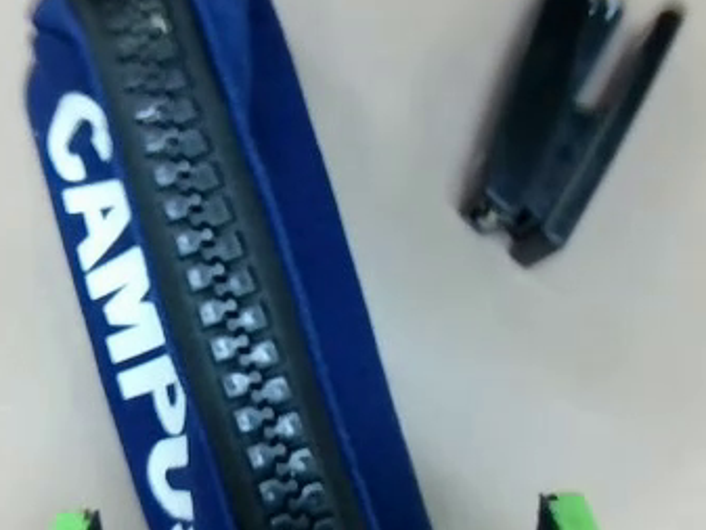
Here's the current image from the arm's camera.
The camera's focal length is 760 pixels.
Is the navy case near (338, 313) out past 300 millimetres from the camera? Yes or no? no
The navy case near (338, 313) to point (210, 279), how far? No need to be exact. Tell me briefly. About 70 millimetres apart.
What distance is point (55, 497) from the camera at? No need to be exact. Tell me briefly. About 222 millimetres from the camera.
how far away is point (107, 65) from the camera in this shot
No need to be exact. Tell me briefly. Somewhere near 162 millimetres.
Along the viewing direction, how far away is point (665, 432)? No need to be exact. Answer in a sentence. I'd say 268 millimetres.
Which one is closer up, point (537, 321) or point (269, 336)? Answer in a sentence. Point (269, 336) sits closer.
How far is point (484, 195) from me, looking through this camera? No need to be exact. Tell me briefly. Estimated at 245 millimetres.
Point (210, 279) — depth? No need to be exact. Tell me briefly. Looks like 155 millimetres.
